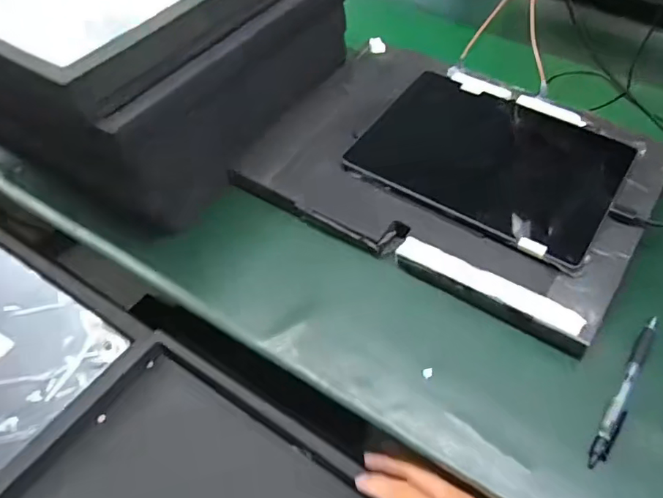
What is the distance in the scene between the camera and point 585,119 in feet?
1.72

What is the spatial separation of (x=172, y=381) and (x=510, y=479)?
36.2 cm

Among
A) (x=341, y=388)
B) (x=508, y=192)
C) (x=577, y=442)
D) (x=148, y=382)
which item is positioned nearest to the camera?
(x=577, y=442)

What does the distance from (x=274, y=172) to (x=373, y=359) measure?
0.22 meters

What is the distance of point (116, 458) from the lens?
59.7 centimetres

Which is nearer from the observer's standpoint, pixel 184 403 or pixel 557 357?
pixel 557 357

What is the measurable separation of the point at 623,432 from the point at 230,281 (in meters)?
0.36

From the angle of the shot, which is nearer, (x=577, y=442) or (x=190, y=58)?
(x=577, y=442)

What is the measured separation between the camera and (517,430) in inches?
16.33

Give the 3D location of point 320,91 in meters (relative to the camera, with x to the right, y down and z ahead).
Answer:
(-0.009, -0.181, 0.618)

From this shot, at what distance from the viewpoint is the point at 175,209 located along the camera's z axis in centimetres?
54.6

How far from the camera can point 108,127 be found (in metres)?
0.45

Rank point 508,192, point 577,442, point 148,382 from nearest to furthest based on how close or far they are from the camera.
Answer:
point 577,442 < point 508,192 < point 148,382

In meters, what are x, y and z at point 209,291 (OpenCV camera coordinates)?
(-0.106, 0.037, 0.527)

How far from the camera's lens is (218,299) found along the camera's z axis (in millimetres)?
522

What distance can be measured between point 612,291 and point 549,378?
0.298 feet

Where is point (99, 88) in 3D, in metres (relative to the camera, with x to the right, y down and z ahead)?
(-0.171, -0.123, 0.445)

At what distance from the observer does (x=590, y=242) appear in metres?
0.44

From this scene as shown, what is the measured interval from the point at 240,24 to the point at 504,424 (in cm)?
42.4

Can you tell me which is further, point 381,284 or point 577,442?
point 381,284

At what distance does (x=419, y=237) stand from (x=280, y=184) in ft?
0.49

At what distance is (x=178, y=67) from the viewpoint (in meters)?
0.49

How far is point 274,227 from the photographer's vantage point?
53.6 centimetres
